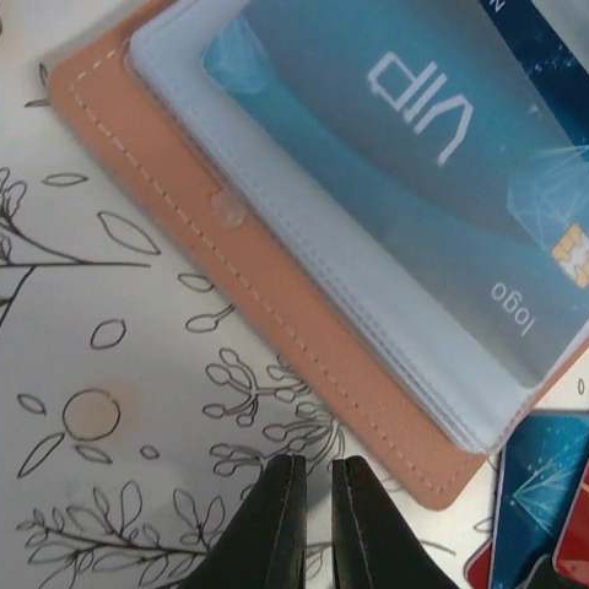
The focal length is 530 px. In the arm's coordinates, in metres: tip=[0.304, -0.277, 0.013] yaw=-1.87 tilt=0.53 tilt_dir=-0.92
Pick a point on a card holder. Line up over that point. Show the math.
Card holder: pixel (127, 128)
Where the gripper would land: (311, 473)
Offset right in the picture ~ -0.032 m
Offset up in the picture ~ 0.061 m
Picture right, in the arm's axes = (cos(yaw), sin(yaw)) = (cos(-1.87), sin(-1.87)) = (-0.295, -0.956)
Picture up, in the arm's axes = (-sin(yaw), cos(yaw)) = (0.956, -0.295)
Move = offset right * picture right + offset up * picture up = -0.032 * (-0.295, -0.956) + 0.061 * (0.956, -0.295) = (0.068, 0.013) m
Target = tip + move = (0.304, -0.277) + (0.068, 0.013) = (0.372, -0.264) m
Distance to move = sqrt(0.068**2 + 0.013**2) = 0.069 m
Lined up before moving (within 0.02 m)? 0.069 >= 0.02, so no
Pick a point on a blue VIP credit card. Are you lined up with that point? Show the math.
Blue VIP credit card: pixel (430, 103)
Where the gripper would land: (311, 473)
Offset right in the picture ~ 0.019 m
Offset up in the picture ~ 0.068 m
Picture right, in the arm's axes = (cos(yaw), sin(yaw)) = (cos(-1.87), sin(-1.87)) = (-0.295, -0.956)
Picture up, in the arm's axes = (-sin(yaw), cos(yaw)) = (0.956, -0.295)
Move = offset right * picture right + offset up * picture up = 0.019 * (-0.295, -0.956) + 0.068 * (0.956, -0.295) = (0.059, -0.038) m
Target = tip + move = (0.304, -0.277) + (0.059, -0.038) = (0.363, -0.315) m
Distance to move = sqrt(0.059**2 + (-0.038)**2) = 0.070 m
Lined up (within 0.02 m)? 0.070 >= 0.02, so no
